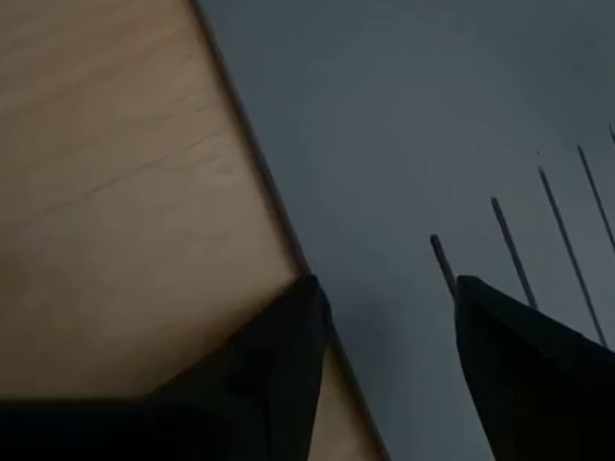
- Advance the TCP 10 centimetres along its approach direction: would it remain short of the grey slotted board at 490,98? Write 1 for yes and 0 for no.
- 0
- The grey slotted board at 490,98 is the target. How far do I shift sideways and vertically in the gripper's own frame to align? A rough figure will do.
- right 0.03 metres, up 0.04 metres
